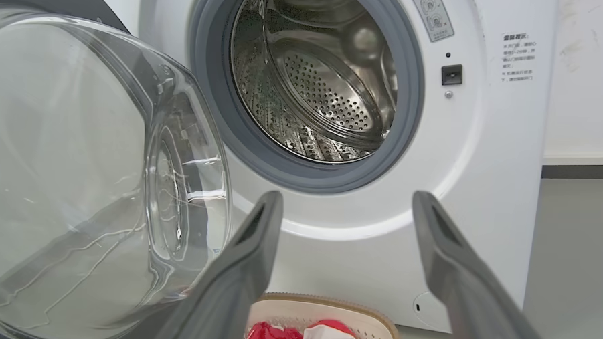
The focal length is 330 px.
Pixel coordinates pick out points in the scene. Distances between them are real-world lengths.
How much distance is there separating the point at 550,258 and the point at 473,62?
57.4 cm

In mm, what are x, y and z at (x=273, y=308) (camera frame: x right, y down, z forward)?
(-50, 247, 583)

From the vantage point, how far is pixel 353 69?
31.35 inches

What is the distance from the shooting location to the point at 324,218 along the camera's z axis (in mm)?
548

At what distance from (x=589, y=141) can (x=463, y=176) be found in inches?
28.05

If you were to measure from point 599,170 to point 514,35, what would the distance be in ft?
2.683

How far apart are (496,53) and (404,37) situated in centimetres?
10.0

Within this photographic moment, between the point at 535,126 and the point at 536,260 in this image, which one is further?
the point at 536,260

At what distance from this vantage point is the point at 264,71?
0.850m

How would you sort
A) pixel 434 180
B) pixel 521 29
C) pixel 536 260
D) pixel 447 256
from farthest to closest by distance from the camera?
pixel 536 260, pixel 434 180, pixel 521 29, pixel 447 256

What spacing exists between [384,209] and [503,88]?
0.236 m

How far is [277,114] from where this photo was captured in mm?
839

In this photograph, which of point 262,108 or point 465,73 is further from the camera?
point 262,108

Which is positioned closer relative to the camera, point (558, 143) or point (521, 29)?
point (521, 29)

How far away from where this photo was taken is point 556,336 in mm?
510

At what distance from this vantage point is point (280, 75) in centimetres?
88.8

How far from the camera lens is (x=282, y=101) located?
34.54 inches

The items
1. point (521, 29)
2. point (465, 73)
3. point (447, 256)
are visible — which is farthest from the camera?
point (465, 73)

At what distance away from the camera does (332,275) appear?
0.589 metres

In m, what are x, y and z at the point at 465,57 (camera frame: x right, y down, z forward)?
(0.179, -0.124, 0.345)

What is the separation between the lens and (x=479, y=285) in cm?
6.7

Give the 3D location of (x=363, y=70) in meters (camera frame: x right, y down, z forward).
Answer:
(0.149, -0.238, 0.788)

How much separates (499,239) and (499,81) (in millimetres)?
216
